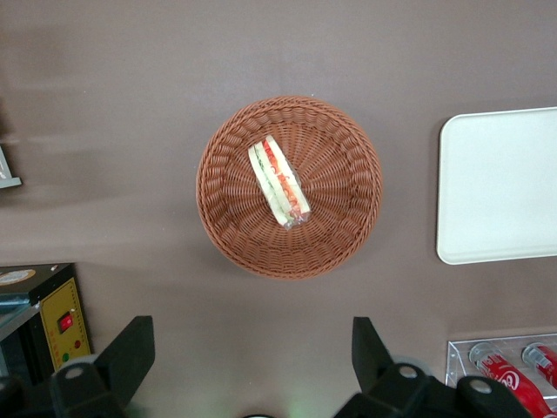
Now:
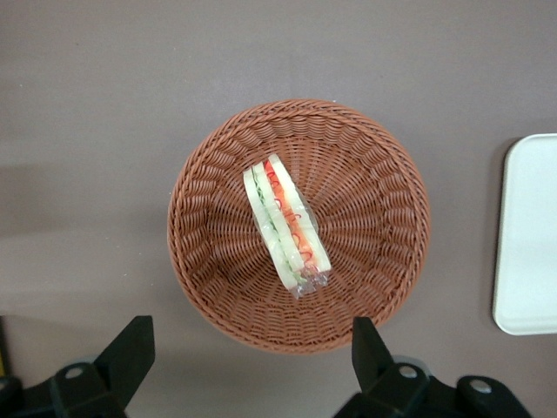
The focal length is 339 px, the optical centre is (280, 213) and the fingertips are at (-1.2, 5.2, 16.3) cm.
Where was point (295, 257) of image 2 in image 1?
[285, 203]
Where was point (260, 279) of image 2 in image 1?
[263, 228]
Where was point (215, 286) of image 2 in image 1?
[230, 233]
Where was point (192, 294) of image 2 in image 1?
[215, 238]
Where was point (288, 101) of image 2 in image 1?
[278, 97]
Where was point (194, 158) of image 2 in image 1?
[213, 140]
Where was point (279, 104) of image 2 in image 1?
[272, 100]
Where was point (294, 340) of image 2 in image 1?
[289, 269]
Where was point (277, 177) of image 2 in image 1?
[272, 151]
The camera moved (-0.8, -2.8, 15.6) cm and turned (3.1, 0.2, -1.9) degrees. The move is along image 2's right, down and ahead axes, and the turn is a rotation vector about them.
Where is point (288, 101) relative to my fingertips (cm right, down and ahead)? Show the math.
Same point in image 1: (278, 97)
Lens distortion: small
Without the rotation = (278, 97) rotated by (-3.1, -0.2, 1.9) degrees = (280, 117)
Shift in y = 117 - 101 = 16 px
Pixels from centre = 117 - 213 = -96 px
Depth = (focal length * move down - pixels from centre * move ahead) / shift = (339 * (-2.8) - (-96) * 15.6) / 16 = (-949.2 - (-1497.6)) / 16 = 548.4 / 16 = 34.3 cm
Right of the camera = (x - centre x) * depth / focal length = (288 - 280) * 34.3 / 339 = 0.8 cm
Down from the camera = (y - centre y) * depth / focal length = (101 - 213) * 34.3 / 339 = -11.3 cm
From the fingertips = (right, down, depth) - fingertips = (0.8, -11.3, 34.3) - (-1.2, 5.2, 16.3) = (2.0, -16.5, 18.0) cm
Between the fingers? no
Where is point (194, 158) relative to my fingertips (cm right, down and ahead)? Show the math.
Same point in image 1: (213, 140)
Lens distortion: small
Without the rotation = (213, 140) rotated by (-3.1, -0.2, 1.9) degrees = (215, 157)
Shift in x = 215 - 194 = 21 px
Pixels from centre = 215 - 280 = -65 px
Depth = (focal length * move right - pixels from centre * move ahead) / shift = (339 * (-0.8) - (-65) * 15.6) / 21 = (-271.2 - (-1014)) / 21 = 742.8 / 21 = 35.4 cm
Right of the camera = (x - centre x) * depth / focal length = (194 - 280) * 35.4 / 339 = -9.0 cm
Down from the camera = (y - centre y) * depth / focal length = (158 - 213) * 35.4 / 339 = -5.7 cm
From the fingertips = (right, down, depth) - fingertips = (-9.0, -5.7, 35.4) - (-1.2, 5.2, 16.3) = (-7.8, -10.9, 19.1) cm
Between the fingers? no
